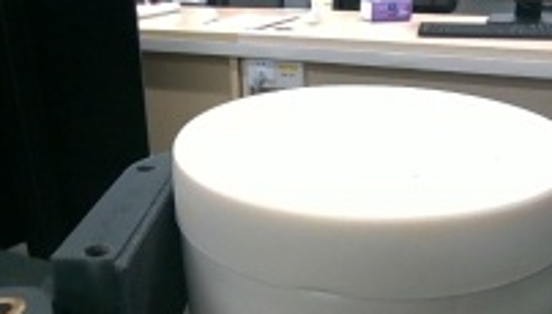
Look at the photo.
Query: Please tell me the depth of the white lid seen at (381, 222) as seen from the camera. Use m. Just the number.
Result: 0.061
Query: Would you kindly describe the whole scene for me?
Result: A large white object with a smooth top fills much of the foreground, beside a dark grey part with holes in it. Behind it is a light-coloured desk with a keyboard, a small purple and white box and some other items. A tall black shape stands on the left.
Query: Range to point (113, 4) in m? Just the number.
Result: 1.275
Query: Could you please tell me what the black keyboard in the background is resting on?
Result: On a desk.
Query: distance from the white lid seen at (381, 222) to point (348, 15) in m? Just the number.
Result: 2.107
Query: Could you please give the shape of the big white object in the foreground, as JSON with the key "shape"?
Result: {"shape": "cylindrical"}
